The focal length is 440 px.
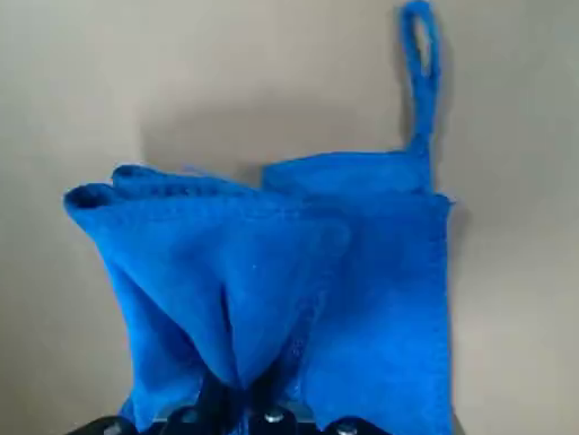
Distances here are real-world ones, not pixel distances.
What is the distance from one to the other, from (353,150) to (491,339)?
84 millimetres

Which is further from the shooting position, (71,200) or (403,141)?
(403,141)

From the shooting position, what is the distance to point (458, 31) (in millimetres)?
136

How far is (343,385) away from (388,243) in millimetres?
53

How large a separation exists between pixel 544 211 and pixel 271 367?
0.10 metres

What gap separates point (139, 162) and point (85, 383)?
0.351 ft

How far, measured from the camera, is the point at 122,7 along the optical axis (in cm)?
14.7

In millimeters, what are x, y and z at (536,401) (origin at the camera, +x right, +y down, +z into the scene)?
(91, 68, 163)

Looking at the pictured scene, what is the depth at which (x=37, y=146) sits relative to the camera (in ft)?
0.54

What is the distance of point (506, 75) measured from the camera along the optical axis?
138 millimetres

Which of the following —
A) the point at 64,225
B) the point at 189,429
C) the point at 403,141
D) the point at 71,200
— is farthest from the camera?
the point at 64,225

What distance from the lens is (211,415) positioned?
0.11 metres

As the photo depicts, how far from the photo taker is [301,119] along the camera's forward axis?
14.8 cm

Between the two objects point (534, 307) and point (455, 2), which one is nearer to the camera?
point (455, 2)

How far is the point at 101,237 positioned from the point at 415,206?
0.10 metres

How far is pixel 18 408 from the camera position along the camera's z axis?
0.20 meters

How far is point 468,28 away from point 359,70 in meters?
0.03

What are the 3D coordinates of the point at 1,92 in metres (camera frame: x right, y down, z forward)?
(-0.109, -0.048, 0.161)

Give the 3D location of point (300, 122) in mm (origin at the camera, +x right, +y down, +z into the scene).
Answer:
(4, -32, 148)

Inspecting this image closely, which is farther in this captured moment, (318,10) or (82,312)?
(82,312)

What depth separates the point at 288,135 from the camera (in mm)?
150

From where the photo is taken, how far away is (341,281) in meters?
0.15

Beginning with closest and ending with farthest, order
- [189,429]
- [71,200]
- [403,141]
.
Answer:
[189,429] < [71,200] < [403,141]
